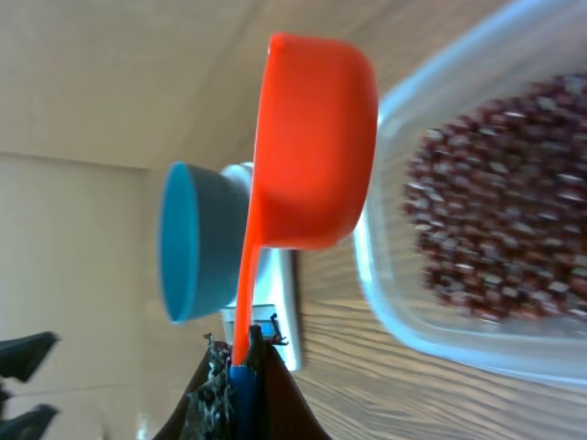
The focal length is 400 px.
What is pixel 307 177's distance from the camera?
0.097 m

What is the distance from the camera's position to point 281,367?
0.253 feet

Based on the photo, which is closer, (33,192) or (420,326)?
(420,326)

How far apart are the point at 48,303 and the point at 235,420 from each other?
1151 mm

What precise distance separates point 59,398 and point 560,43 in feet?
3.984

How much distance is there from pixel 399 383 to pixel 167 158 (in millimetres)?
782

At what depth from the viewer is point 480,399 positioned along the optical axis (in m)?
0.226

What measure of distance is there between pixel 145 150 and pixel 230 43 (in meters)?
0.500

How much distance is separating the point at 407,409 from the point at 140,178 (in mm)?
1049

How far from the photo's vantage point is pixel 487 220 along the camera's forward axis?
18.7 cm

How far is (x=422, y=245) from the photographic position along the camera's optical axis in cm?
20.9

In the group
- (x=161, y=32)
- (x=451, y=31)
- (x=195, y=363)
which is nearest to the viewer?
(x=451, y=31)

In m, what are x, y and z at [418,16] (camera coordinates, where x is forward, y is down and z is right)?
(0.275, -0.136, 0.083)

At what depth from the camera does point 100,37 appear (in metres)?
0.559

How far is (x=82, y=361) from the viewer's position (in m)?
1.023

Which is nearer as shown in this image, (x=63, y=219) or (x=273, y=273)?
(x=273, y=273)

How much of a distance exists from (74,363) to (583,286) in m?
1.157

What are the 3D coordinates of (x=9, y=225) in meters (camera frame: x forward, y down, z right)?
(0.971, 0.015, -0.739)

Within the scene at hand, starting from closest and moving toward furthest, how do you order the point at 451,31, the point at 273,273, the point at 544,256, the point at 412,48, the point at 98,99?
the point at 544,256 → the point at 451,31 → the point at 412,48 → the point at 273,273 → the point at 98,99

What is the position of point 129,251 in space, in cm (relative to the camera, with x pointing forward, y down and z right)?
(111.6, 9.1, -47.4)

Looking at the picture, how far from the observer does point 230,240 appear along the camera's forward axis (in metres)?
0.359

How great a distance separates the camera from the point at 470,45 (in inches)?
5.98

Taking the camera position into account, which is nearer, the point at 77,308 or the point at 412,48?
the point at 412,48
